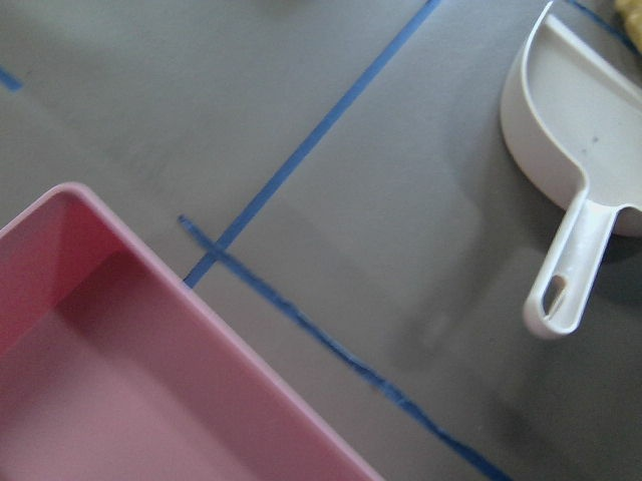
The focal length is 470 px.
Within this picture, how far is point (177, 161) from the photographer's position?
1.202 ft

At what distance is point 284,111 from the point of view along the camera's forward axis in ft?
1.271

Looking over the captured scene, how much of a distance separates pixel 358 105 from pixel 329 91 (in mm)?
27

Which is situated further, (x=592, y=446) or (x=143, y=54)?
(x=143, y=54)

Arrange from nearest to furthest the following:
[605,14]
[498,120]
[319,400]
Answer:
[319,400] < [498,120] < [605,14]

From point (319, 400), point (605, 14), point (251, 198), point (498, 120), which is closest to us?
point (319, 400)

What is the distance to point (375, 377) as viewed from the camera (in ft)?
1.134

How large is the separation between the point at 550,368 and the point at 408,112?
0.237m

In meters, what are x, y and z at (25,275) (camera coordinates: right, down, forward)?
(-0.178, 0.019, 0.280)

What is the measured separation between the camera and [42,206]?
0.249 m

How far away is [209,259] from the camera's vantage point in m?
0.352

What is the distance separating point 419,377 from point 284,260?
13.5 cm

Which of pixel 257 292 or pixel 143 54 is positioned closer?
pixel 257 292

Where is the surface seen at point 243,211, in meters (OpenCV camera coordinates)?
(-0.061, -0.024, 0.363)

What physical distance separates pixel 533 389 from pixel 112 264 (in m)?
0.330

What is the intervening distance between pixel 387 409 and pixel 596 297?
0.650 ft

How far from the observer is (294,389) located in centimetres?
33.6

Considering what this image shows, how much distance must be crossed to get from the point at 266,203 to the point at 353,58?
0.154 meters

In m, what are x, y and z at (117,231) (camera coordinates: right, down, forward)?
(-0.110, -0.006, 0.251)

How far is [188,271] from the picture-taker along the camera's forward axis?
34.7cm

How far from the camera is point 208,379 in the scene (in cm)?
32.9

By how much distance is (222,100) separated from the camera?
38.3 centimetres

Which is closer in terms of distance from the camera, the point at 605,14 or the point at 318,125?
the point at 318,125
